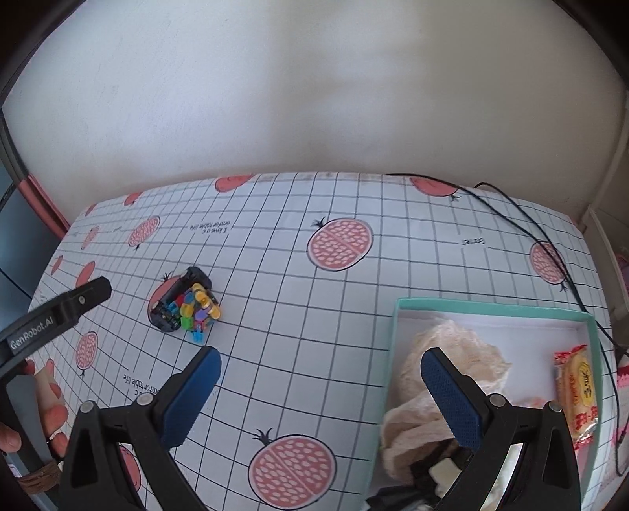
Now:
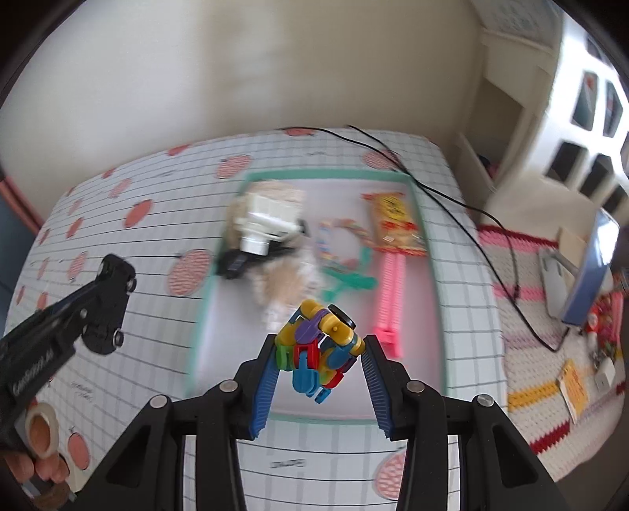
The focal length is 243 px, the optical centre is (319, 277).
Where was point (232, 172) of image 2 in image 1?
[345, 258]
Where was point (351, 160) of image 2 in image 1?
[521, 264]
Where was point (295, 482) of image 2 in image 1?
out of view
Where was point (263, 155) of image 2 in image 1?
[393, 230]
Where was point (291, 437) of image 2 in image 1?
out of view
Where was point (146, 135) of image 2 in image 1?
[185, 151]
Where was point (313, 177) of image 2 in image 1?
[500, 314]
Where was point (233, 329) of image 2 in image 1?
out of view
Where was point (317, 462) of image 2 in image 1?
out of view
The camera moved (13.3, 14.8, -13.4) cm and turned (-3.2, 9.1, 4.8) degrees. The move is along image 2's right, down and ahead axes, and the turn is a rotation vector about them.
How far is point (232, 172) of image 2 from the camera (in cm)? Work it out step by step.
In image 1: (345, 258)
Lens distortion: too large to triangulate
Estimated depth ≈ 36.8 cm
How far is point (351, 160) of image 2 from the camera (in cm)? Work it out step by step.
In image 1: (521, 264)
Lens distortion: too large to triangulate
Estimated depth ≈ 36.4 cm
